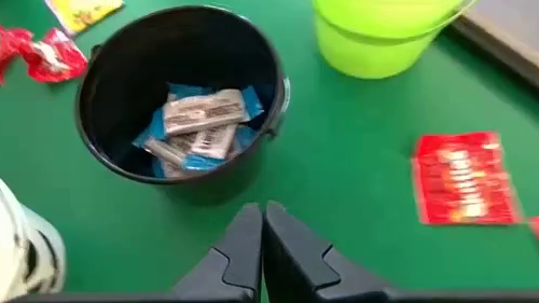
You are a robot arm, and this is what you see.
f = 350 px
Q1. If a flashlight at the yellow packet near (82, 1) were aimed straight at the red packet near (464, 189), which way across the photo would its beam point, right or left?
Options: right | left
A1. right

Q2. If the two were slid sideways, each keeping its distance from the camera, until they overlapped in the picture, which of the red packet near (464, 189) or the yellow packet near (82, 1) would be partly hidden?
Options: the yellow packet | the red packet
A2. the yellow packet

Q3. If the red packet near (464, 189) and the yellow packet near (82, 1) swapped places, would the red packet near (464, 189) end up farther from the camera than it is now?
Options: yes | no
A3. yes

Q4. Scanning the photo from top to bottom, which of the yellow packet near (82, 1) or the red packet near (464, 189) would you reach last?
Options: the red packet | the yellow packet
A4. the red packet

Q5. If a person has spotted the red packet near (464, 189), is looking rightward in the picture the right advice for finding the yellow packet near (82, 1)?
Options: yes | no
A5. no

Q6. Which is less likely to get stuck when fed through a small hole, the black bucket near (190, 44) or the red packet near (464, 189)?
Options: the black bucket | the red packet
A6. the red packet

